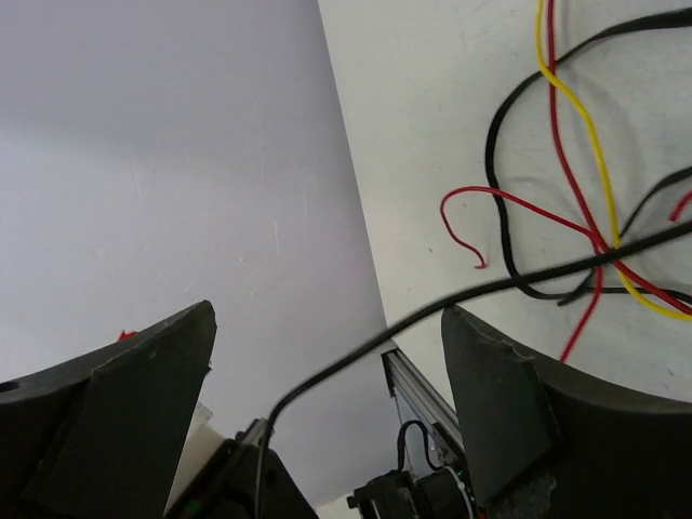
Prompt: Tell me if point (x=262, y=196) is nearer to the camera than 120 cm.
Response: yes

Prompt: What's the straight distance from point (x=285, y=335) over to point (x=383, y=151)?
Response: 38.3 cm

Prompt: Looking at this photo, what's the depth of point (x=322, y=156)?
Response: 69.5 cm

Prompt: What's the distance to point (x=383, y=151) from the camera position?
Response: 50.6 cm

